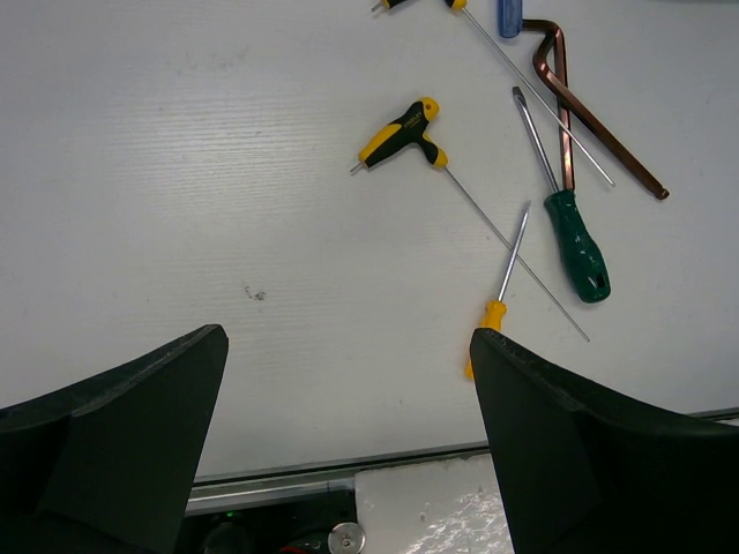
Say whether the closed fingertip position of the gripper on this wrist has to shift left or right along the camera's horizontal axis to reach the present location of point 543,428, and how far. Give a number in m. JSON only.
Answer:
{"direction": "right", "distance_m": 0.042}

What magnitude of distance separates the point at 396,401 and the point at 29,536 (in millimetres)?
316

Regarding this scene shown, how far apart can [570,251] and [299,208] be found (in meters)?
0.226

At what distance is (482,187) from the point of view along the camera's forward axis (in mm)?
382

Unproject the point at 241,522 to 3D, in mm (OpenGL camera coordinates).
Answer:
(-92, -178, -335)

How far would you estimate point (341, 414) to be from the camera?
0.363 m

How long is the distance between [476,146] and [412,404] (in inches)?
8.79

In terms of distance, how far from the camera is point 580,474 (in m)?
0.076

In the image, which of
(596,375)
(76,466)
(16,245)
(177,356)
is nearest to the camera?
(76,466)

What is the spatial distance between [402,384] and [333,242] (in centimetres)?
12.9

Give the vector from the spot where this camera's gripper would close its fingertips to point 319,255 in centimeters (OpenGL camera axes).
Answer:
(-3.1, 4.0, -21.3)

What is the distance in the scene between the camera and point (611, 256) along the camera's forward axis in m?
0.397

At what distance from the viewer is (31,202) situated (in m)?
0.335

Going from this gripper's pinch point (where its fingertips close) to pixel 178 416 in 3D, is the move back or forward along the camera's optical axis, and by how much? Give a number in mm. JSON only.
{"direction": "back", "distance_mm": 35}

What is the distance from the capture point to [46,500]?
0.222 ft

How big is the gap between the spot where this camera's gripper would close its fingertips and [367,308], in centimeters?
21.8

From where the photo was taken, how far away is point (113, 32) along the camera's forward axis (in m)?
0.344

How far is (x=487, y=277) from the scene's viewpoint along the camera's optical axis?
38.1 centimetres

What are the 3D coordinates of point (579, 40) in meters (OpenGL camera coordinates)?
(0.190, 0.216, -0.395)

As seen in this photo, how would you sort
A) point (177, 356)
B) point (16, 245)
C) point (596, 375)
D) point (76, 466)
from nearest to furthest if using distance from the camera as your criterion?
1. point (76, 466)
2. point (177, 356)
3. point (16, 245)
4. point (596, 375)

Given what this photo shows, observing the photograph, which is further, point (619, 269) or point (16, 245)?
point (619, 269)

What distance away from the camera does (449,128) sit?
378 millimetres

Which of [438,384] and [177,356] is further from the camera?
[438,384]

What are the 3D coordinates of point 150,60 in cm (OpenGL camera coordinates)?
(-16.7, 17.4, -34.7)

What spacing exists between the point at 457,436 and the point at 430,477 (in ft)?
0.131

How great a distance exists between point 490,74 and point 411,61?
2.72 inches
